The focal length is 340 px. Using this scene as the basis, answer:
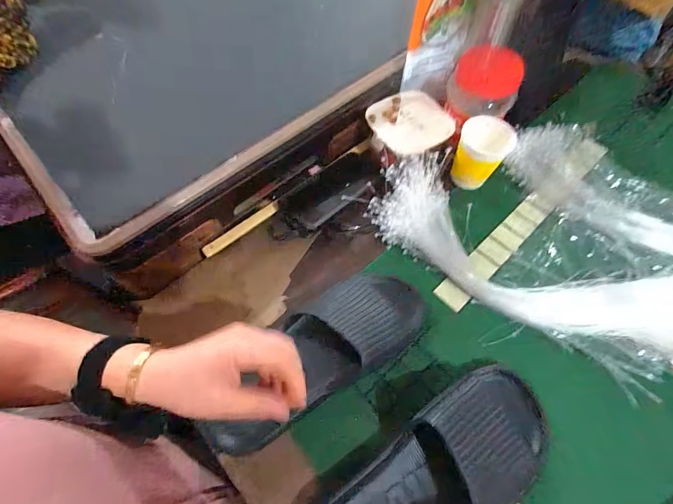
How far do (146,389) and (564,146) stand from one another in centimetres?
62.5

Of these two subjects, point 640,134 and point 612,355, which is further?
point 640,134

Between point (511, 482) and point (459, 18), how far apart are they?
58.2 cm

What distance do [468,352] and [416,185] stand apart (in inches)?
8.41

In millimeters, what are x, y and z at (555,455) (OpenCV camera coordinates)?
(224, 209, 350)

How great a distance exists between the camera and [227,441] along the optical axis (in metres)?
0.343

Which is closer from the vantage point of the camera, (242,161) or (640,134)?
(242,161)

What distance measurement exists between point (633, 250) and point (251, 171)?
1.658 feet

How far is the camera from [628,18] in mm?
600

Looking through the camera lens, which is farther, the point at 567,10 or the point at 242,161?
the point at 567,10

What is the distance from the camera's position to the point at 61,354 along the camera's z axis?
296mm

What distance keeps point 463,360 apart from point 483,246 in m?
0.163

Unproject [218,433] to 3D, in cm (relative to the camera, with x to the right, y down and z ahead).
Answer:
(-11.8, 18.2, 34.3)

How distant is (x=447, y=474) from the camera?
32.3cm

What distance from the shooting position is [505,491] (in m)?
0.316

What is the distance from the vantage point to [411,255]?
454mm

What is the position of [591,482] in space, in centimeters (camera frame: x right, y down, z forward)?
(25.0, 22.6, 33.4)

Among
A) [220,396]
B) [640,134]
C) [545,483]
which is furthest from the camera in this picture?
[640,134]

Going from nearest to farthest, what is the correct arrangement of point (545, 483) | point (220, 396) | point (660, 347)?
point (220, 396), point (545, 483), point (660, 347)

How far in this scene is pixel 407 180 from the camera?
44.2cm

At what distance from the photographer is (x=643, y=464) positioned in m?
0.339

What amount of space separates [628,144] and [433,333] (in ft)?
1.765
